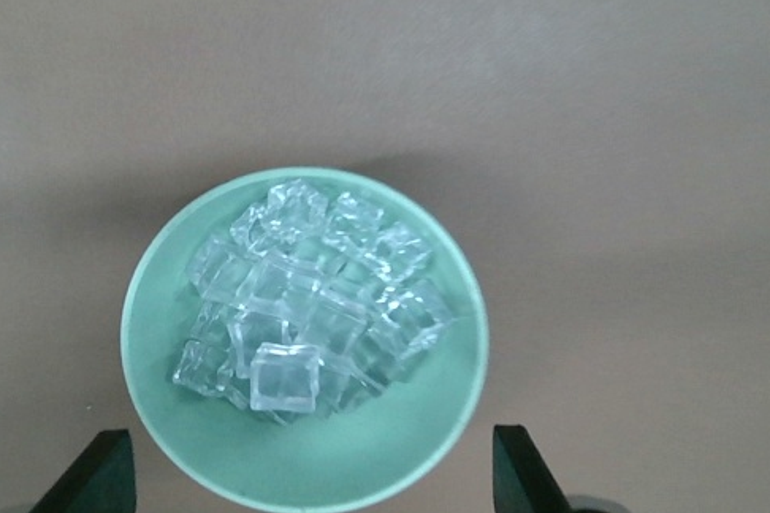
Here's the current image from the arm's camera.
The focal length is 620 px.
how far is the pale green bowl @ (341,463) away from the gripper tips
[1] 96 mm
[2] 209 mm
[1] 96 mm
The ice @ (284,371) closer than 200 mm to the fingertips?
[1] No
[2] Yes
[2] Yes
